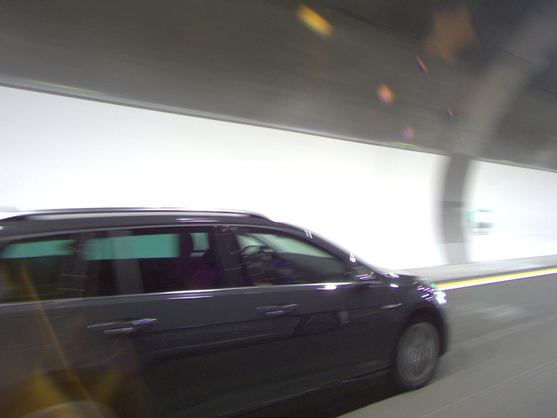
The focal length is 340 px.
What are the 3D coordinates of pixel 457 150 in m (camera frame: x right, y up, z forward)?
(5.14, 1.61, 9.80)

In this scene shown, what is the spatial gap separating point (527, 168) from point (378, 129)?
24.2ft

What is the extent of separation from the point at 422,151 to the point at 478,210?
341cm

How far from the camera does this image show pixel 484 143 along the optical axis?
33.7 ft

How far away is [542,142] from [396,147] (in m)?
6.74

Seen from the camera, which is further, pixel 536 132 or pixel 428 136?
pixel 536 132

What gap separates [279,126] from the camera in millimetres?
6968

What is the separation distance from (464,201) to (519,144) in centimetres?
282

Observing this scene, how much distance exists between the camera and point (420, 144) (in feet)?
29.6

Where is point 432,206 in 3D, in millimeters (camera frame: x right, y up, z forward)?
(4438, 74, 9792)

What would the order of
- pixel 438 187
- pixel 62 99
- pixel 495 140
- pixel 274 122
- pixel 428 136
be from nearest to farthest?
pixel 62 99 → pixel 274 122 → pixel 428 136 → pixel 438 187 → pixel 495 140

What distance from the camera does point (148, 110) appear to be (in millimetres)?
5730

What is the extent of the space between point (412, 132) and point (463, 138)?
6.70 feet

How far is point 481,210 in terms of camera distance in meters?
10.9

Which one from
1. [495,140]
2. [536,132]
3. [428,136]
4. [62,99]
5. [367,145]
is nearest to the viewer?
[62,99]

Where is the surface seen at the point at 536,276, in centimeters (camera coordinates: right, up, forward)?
(622, -155, 818)

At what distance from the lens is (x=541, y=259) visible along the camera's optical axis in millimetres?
10742

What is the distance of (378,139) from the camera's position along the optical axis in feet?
27.3

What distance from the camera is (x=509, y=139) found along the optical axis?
10698 millimetres

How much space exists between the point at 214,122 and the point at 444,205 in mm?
7259

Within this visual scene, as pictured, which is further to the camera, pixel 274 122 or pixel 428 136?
pixel 428 136

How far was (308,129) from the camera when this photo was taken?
24.2ft

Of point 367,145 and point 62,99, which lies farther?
point 367,145
